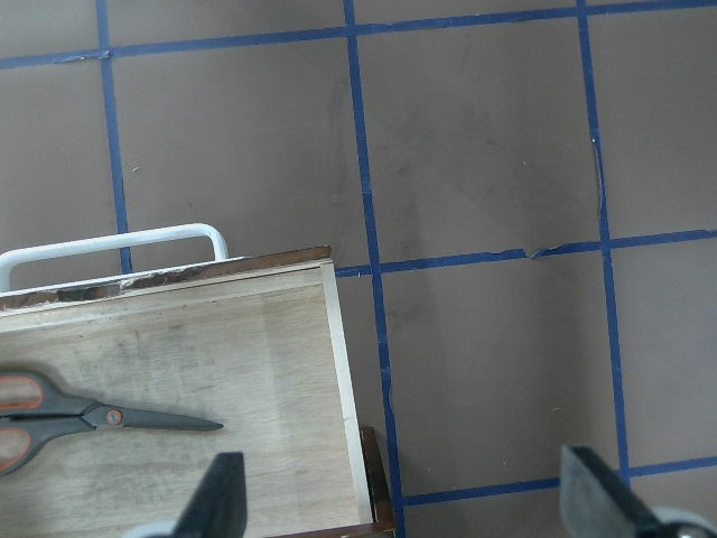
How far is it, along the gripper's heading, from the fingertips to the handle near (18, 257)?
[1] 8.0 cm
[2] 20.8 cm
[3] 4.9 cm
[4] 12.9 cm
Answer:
2
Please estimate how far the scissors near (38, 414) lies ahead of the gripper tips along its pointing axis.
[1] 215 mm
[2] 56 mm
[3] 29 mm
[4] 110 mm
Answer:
1
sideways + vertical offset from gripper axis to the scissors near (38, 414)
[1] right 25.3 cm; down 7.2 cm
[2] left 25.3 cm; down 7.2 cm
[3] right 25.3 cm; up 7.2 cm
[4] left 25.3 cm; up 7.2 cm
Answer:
2
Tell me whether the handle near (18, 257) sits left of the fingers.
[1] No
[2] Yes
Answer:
2
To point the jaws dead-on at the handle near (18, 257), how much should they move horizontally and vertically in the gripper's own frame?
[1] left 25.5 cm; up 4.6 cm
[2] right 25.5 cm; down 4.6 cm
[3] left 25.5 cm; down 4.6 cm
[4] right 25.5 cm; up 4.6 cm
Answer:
1
